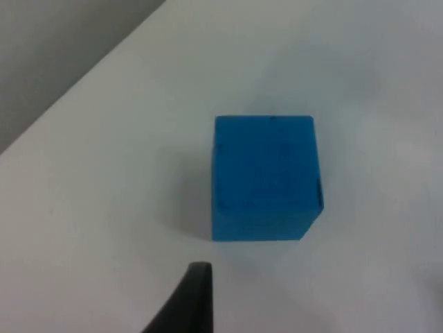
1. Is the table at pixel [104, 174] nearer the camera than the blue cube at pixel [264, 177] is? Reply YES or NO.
NO
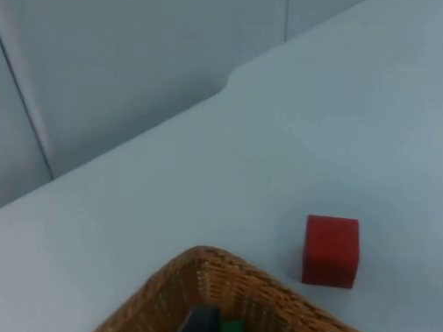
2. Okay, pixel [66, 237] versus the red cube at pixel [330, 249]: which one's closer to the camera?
the red cube at pixel [330, 249]
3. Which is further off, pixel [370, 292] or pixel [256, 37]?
pixel [256, 37]
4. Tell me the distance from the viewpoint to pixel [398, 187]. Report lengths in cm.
about 61.4 cm
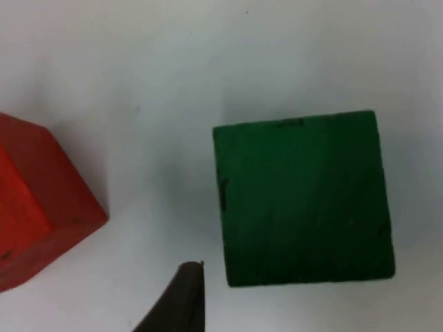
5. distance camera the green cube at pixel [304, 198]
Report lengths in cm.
about 12.1 cm
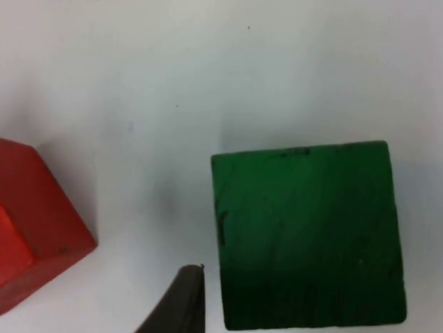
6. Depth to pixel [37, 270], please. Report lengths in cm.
about 14.2 cm
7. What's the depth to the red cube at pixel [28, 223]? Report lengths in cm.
about 13.8 cm
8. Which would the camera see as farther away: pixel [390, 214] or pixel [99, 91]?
pixel [99, 91]
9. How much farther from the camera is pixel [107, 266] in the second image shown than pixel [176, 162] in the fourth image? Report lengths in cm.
37.0 cm
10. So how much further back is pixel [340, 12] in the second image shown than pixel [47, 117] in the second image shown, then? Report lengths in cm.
about 28.5 cm
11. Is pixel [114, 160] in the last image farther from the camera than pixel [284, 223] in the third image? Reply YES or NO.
YES
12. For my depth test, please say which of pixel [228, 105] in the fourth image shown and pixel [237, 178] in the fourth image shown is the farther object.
pixel [228, 105] in the fourth image shown
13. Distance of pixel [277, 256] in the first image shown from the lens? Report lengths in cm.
about 23.4 cm
